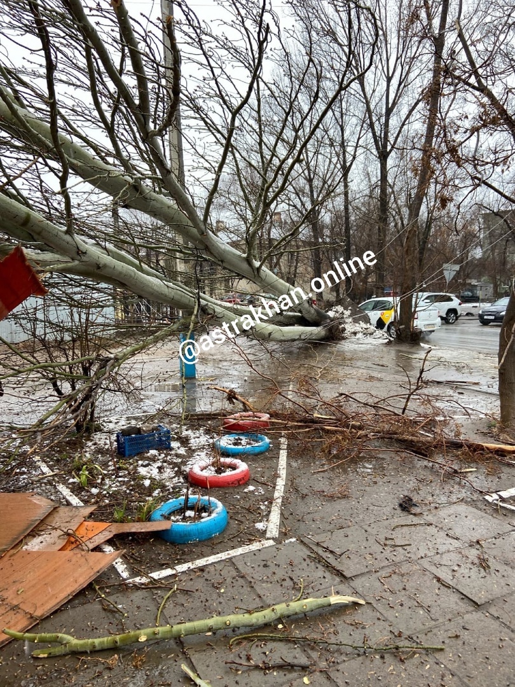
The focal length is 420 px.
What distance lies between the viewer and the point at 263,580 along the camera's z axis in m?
2.62

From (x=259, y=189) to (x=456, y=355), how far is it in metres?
8.05

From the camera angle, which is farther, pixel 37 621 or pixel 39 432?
pixel 39 432

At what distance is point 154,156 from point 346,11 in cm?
278

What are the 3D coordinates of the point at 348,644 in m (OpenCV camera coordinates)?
(0.46, 1.52, 2.11)

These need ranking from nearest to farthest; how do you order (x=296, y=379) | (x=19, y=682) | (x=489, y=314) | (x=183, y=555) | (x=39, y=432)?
(x=19, y=682), (x=183, y=555), (x=39, y=432), (x=296, y=379), (x=489, y=314)

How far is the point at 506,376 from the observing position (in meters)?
5.45

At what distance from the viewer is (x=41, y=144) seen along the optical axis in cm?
487

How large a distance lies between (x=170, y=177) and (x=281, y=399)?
427 cm

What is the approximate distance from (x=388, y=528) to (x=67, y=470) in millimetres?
3190

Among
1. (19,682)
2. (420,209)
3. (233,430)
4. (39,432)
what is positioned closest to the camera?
(19,682)

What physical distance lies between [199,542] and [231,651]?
1.03 meters

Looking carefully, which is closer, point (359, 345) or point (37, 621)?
point (37, 621)

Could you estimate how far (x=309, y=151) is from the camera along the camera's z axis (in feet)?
36.1

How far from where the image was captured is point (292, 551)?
293 cm

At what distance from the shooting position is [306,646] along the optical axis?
2.11 m

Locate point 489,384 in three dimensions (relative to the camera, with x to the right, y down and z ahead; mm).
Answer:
(4751, 838, 8531)

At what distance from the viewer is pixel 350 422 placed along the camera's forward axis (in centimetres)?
502

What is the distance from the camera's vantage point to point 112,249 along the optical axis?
6277mm

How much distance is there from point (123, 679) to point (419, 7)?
265 inches

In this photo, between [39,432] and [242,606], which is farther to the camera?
[39,432]

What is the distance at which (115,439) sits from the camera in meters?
5.31

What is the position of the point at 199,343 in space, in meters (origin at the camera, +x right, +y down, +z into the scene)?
(-1.54, -0.01, 11.02)
